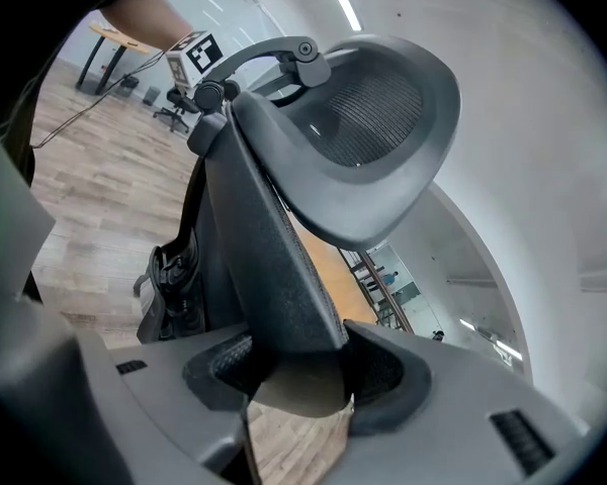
(1) What's the 3D distance the point at x=392, y=240 to the point at x=178, y=218 (feet)? Tell me briefly.
Solution: Best guess: 26.0ft.
(2) Please report the distance between the lens and the point at x=175, y=227. I need it in feet. Tell me briefly.
Solution: It's 3.8ft away.
(3) 0.68ft: is the point at x=370, y=190 farther than that from the camera?
Solution: no
(4) The point at x=443, y=201 or the point at x=185, y=167: which one is nearer the camera? Tell me briefly.
Solution: Pretty sure it's the point at x=443, y=201.
(5) So how far away from us is the point at x=430, y=270 in this picture (feet)? Tell me briefly.
Solution: About 16.8ft from the camera.
(6) Camera-wise, the point at x=392, y=240 or the point at x=178, y=218, which is closer? Tell me briefly.
Solution: It's the point at x=178, y=218.
(7) Taking depth into account, what's the distance between the point at x=175, y=227 and the point at x=185, y=167 (feet)? Tell me briefly.
Solution: Just about 4.0ft.
(8) Taking depth into account, what's the distance between the point at x=430, y=270 and the point at x=443, y=201 (feet)? Tell me briefly.
Solution: Roughly 17.5ft in a straight line.
